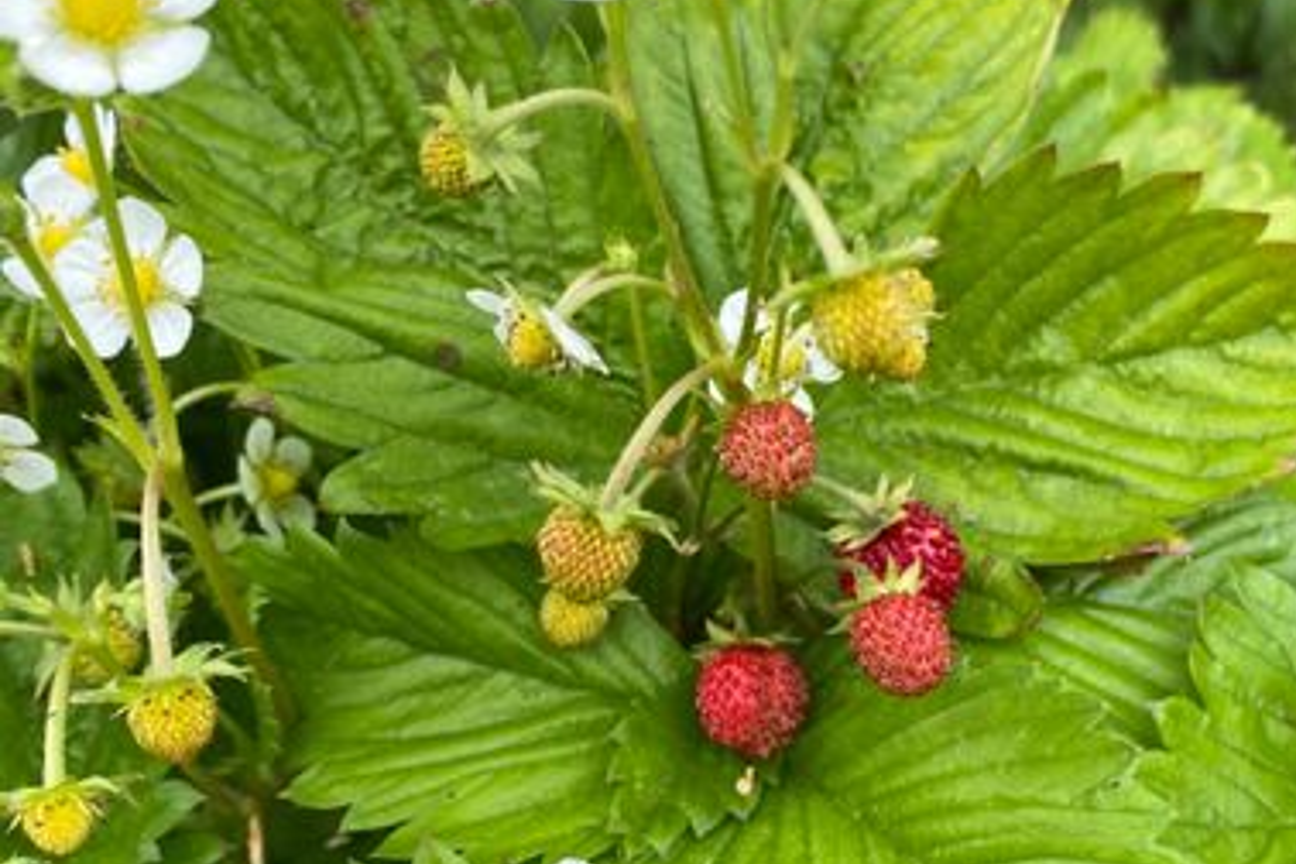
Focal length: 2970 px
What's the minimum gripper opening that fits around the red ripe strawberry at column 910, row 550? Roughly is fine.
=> 0.01 m
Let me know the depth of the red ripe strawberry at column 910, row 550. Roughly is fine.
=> 0.25 m
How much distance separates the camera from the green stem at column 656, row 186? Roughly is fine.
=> 0.24 m
